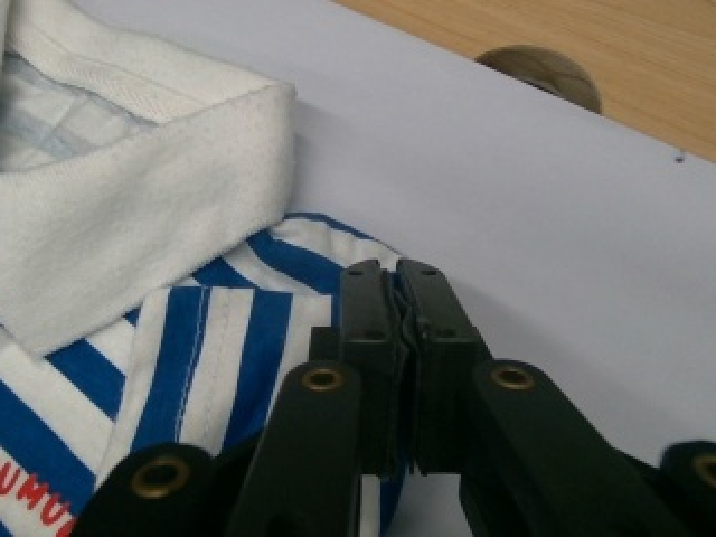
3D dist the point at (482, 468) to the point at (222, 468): 3.6 centimetres
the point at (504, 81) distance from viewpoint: 14.9 centimetres
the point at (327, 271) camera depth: 12.0 centimetres
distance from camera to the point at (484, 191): 13.4 centimetres
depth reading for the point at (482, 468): 7.0 centimetres
